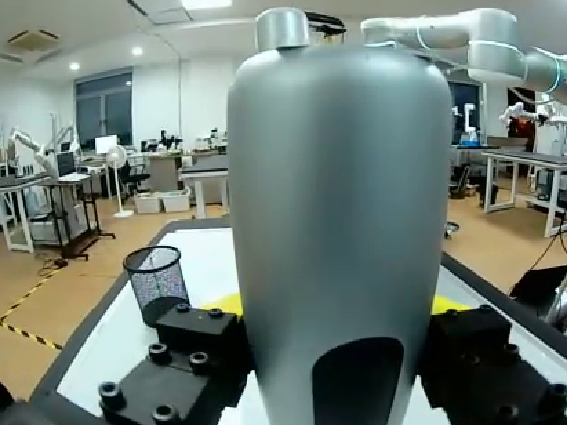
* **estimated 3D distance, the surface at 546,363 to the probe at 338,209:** 356 millimetres
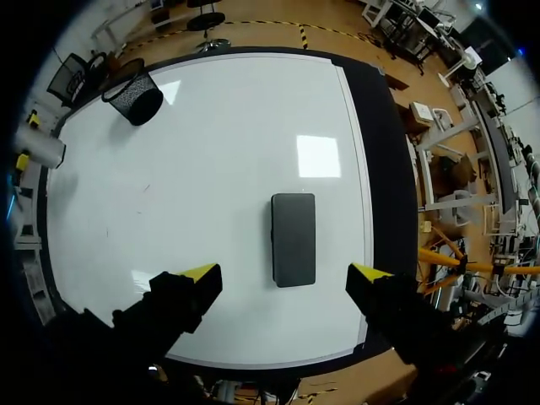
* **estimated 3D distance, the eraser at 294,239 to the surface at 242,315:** 143 millimetres
